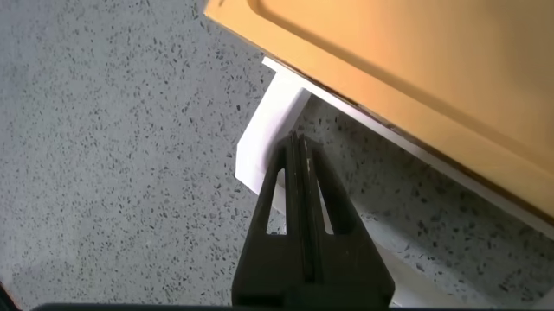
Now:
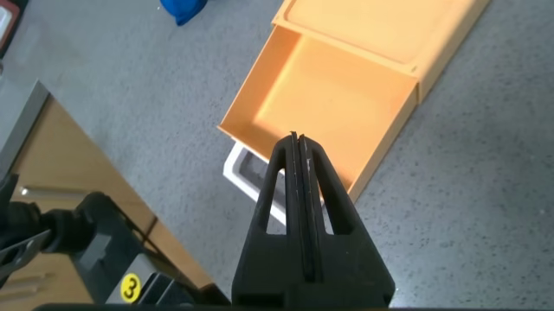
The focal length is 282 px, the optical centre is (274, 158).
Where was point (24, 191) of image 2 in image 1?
out of view
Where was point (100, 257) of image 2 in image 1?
out of view
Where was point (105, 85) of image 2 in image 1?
out of view
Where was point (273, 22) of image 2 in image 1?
[213, 17]
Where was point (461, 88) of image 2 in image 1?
out of view
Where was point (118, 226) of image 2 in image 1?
out of view
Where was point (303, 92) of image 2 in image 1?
hidden
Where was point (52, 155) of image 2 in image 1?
out of view
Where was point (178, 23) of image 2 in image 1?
out of view
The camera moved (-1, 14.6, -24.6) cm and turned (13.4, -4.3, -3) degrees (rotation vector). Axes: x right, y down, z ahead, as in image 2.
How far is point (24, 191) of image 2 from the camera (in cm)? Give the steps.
In image 1: out of view, so can't triangulate
Estimated depth: about 97.7 cm
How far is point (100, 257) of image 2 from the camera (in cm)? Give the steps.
In image 1: out of view, so can't triangulate
Estimated depth: about 56.8 cm
